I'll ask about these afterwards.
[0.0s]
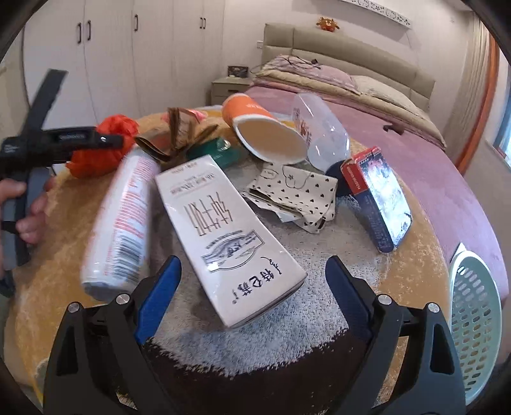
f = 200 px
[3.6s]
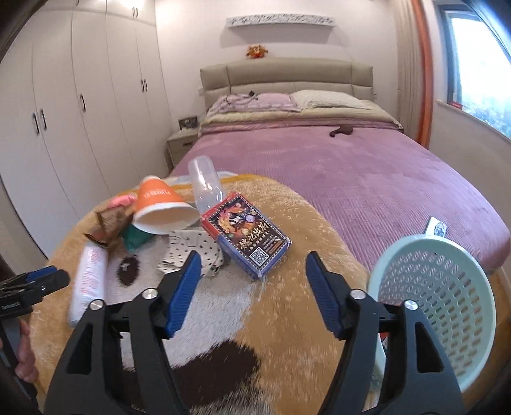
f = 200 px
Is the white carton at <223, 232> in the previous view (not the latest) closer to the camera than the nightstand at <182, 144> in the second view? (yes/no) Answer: yes
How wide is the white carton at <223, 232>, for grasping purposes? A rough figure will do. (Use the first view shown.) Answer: 52 mm
